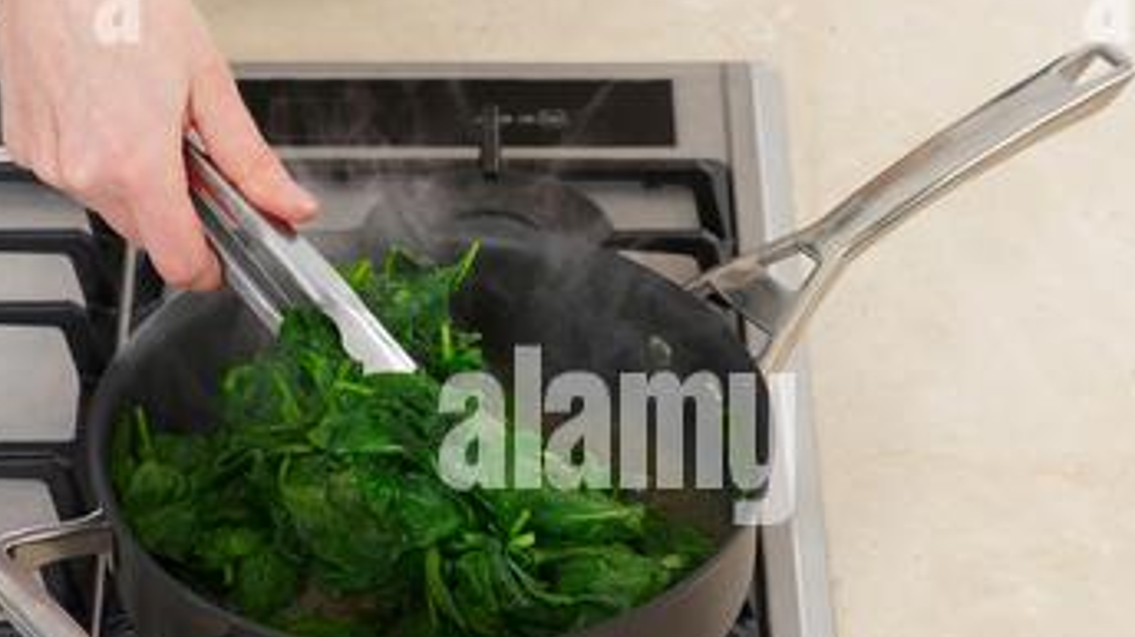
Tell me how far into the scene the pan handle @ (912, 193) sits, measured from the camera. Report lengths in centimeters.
144.4 cm
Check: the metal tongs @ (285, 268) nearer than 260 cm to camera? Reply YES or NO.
YES
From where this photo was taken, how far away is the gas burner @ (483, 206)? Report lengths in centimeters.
154.6 cm
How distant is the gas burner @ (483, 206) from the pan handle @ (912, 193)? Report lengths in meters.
0.209 m
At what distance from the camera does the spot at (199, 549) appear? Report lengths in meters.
1.353 m
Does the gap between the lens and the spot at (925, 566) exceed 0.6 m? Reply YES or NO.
YES
